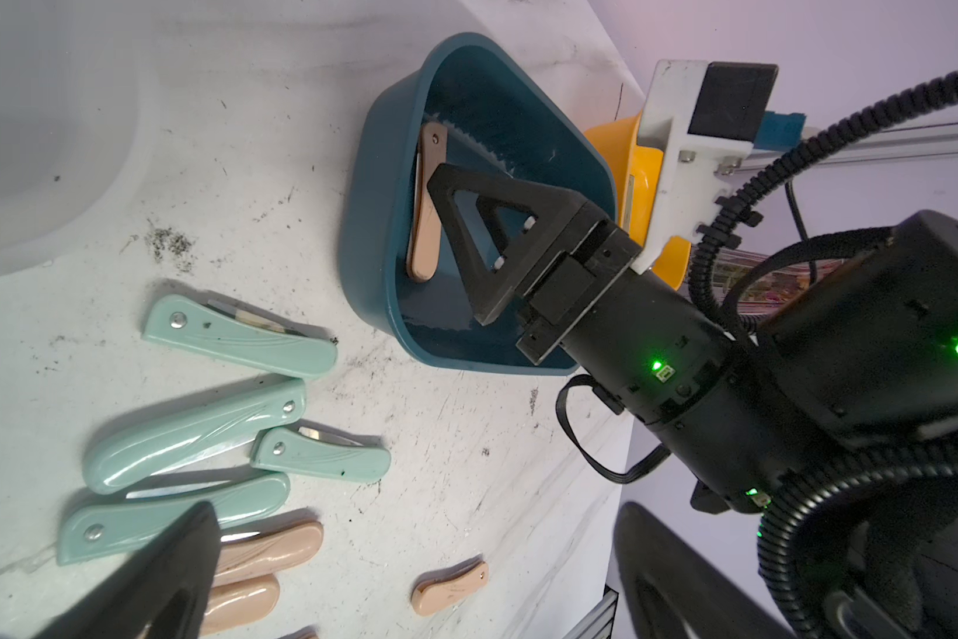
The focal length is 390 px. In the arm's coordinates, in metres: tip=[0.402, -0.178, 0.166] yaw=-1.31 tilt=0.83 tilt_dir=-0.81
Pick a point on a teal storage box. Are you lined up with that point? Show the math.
Teal storage box: pixel (471, 91)
Spot straight below the gripper: (224, 384)
Offset right in the picture ≈ 0.133 m
Offset up in the picture ≈ 0.154 m
Picture right, in the arm's axes = (cos(yaw), sin(yaw)) = (cos(-1.31), sin(-1.31)) = (0.258, -0.966)
Picture up, in the arm's axes = (-sin(yaw), cos(yaw)) = (0.966, 0.258)
Move = offset right × picture right + offset up × picture up = 0.133 × (0.258, -0.966) + 0.154 × (0.966, 0.258) = (0.183, -0.089) m
New position = tip + move = (0.402, -0.178) + (0.183, -0.089) = (0.585, -0.267) m
Distance to move = √(0.183² + (-0.089)²) = 0.203 m
Lined up (within 0.02 m)? 0.203 ≥ 0.02, so no
